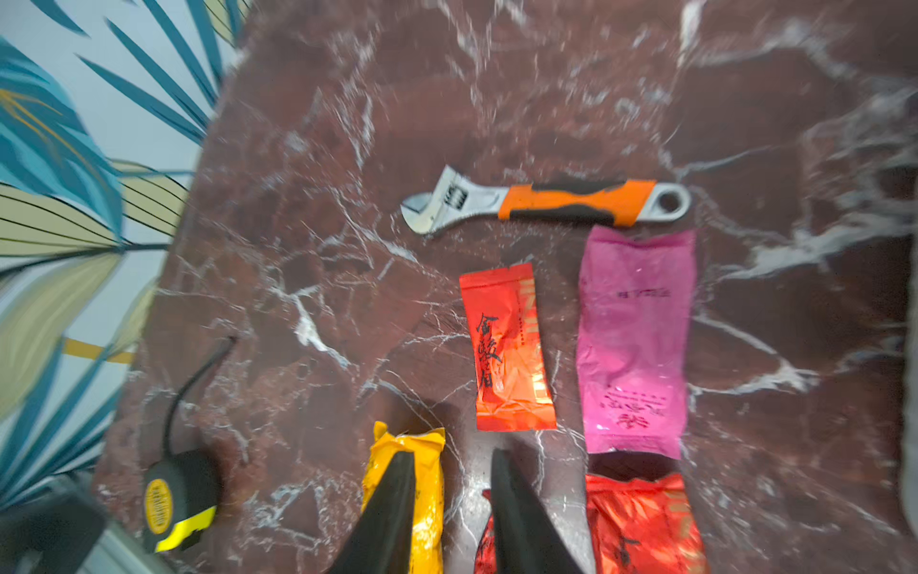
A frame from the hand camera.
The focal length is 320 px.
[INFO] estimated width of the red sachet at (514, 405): 5 cm.
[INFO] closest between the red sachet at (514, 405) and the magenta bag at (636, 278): The magenta bag.
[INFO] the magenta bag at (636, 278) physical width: 6 cm.
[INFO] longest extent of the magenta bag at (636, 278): 12 cm.
